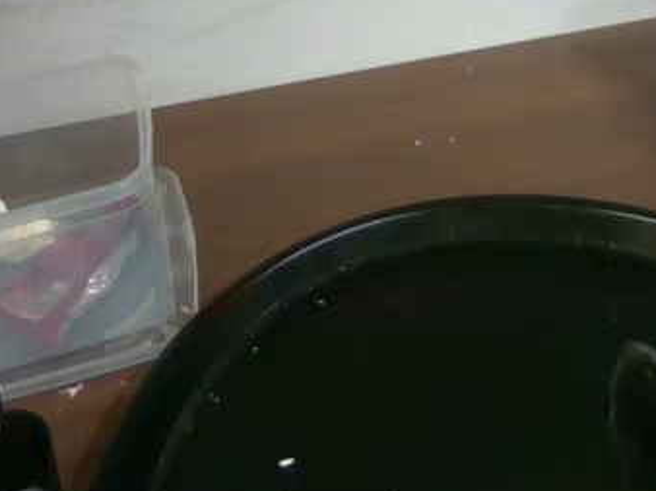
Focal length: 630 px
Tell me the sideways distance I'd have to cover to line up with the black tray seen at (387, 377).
3.8 centimeters right

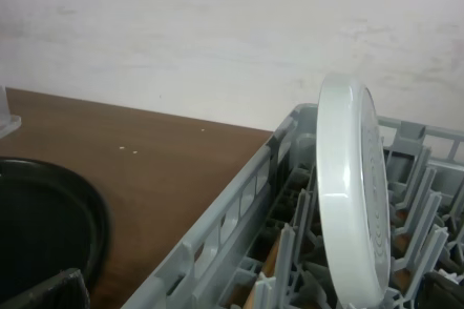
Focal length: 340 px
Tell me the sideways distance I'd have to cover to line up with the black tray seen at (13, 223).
25.4 centimeters left

